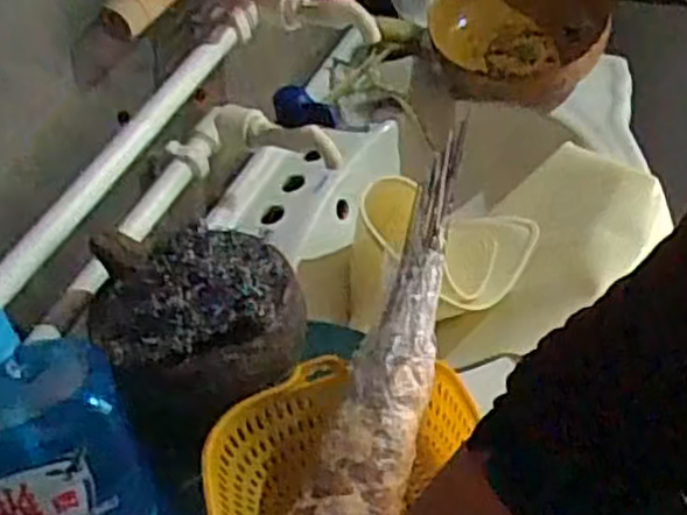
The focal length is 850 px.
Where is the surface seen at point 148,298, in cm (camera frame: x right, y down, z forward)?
(-13.0, 3.1, 62.2)

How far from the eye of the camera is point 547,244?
824 millimetres

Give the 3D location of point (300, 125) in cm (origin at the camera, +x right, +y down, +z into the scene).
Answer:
(-3.4, -11.3, 78.7)

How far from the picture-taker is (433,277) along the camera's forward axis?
2.074 ft

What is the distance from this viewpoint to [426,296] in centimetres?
62.6

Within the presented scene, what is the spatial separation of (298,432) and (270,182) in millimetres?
350

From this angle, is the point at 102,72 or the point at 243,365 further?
the point at 102,72

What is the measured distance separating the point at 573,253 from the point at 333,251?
0.867ft

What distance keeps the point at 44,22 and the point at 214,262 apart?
22.4 cm

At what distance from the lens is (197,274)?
0.626m

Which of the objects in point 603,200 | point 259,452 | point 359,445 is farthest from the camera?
point 603,200

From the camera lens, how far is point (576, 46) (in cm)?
99.6

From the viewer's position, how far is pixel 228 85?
3.095 ft

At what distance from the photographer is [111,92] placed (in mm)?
755

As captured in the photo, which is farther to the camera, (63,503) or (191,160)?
(191,160)

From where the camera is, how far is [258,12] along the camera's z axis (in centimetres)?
82.9

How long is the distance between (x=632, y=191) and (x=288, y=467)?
0.431 m

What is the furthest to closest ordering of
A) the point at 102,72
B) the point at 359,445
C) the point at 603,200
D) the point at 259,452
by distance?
the point at 603,200, the point at 102,72, the point at 259,452, the point at 359,445

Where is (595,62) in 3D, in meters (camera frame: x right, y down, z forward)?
(0.291, -0.225, 0.981)

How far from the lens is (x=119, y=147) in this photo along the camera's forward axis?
711mm

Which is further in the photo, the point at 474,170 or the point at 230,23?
the point at 474,170

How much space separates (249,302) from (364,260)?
30.1 cm

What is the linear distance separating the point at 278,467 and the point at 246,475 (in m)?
0.027
